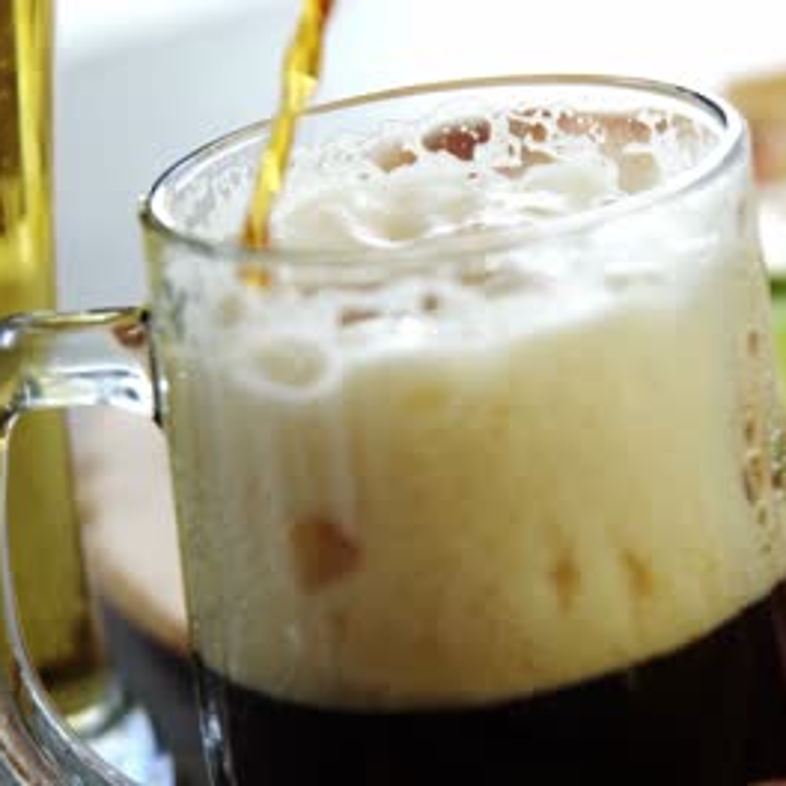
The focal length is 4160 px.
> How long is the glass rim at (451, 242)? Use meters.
0.080
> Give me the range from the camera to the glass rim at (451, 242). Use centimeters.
52.8
